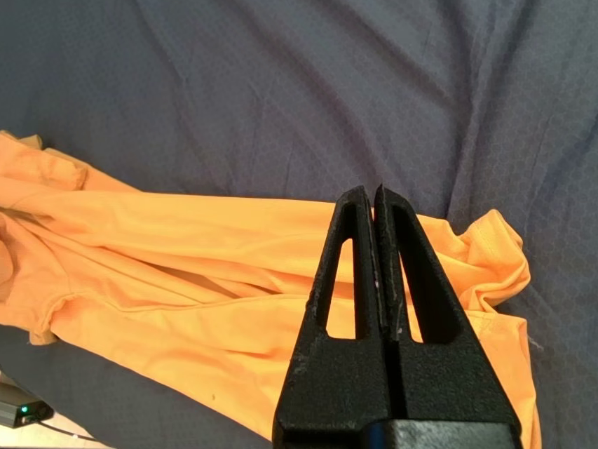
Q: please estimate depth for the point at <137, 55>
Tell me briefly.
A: I'd estimate 48.3 centimeters.
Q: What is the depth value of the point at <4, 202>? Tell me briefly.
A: 45.4 centimeters from the camera.
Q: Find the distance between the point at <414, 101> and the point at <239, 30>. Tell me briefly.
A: The distance is about 18.9 centimeters.
